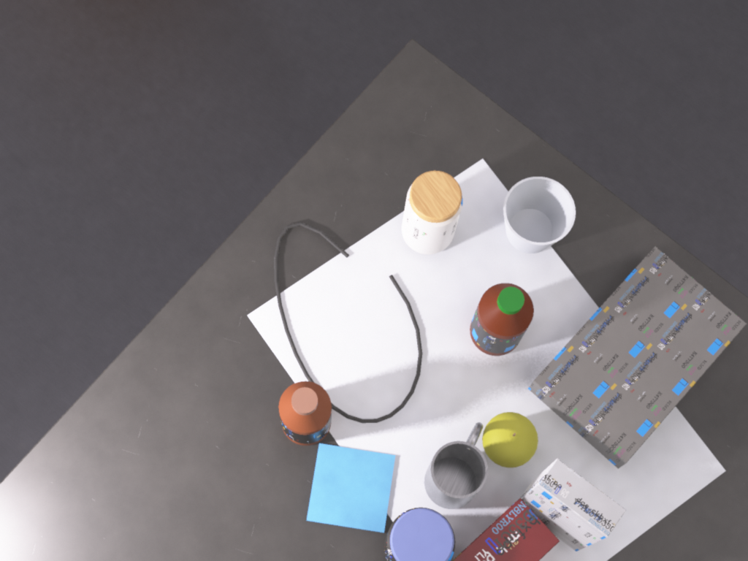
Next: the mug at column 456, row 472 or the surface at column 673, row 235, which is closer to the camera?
the mug at column 456, row 472

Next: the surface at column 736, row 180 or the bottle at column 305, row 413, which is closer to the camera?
the bottle at column 305, row 413

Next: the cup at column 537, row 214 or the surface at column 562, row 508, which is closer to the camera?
the surface at column 562, row 508

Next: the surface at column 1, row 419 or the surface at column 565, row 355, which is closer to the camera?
the surface at column 565, row 355

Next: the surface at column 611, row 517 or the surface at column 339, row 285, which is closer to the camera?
the surface at column 611, row 517

